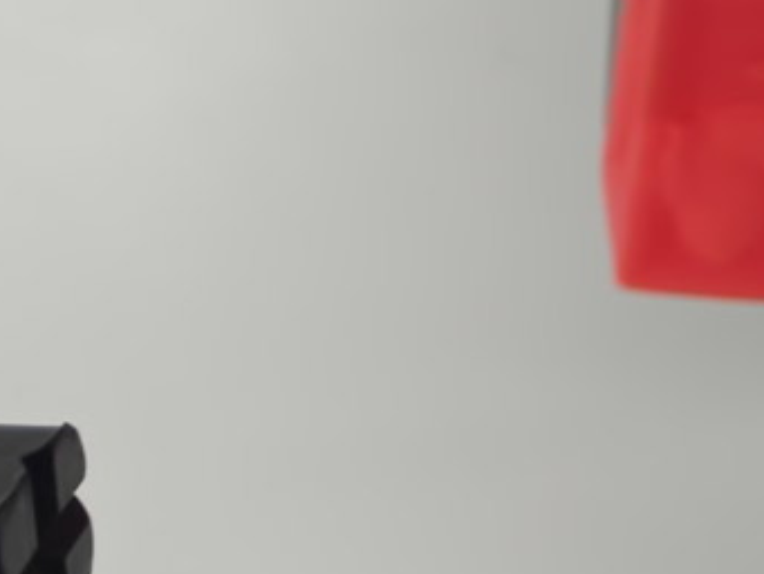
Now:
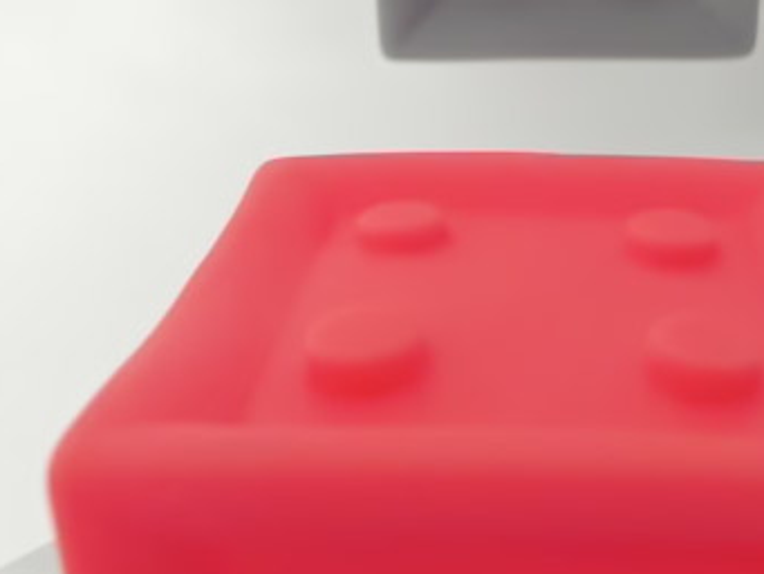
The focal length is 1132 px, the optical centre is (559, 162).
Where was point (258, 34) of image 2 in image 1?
[480, 143]
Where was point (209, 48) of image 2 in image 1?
[442, 150]
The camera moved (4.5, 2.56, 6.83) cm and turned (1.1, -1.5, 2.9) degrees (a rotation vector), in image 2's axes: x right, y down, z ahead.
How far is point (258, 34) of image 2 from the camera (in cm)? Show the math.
In image 1: (480, 143)
Lens distortion: small
Without the rotation = (480, 143) rotated by (-1.1, 1.5, -2.9) degrees = (509, 168)
Shift in x = 509 - 258 = 251 px
Pixels from centre = 509 - 559 = -50 px
Depth = (focal length * move right - pixels from centre * move ahead) / shift = (1132 * 4.5 - (-50) * 6.83) / 251 = (5094 - (-341.5)) / 251 = 5435.5 / 251 = 21.7 cm
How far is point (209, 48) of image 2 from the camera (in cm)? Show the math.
In image 1: (442, 150)
Lens distortion: small
Without the rotation = (442, 150) rotated by (-1.1, 1.5, -2.9) degrees = (472, 177)
Shift in x = 472 - 209 = 263 px
Pixels from centre = 472 - 559 = -87 px
Depth = (focal length * move right - pixels from centre * move ahead) / shift = (1132 * 4.5 - (-87) * 6.83) / 263 = (5094 - (-594.21)) / 263 = 5688.21 / 263 = 21.6 cm
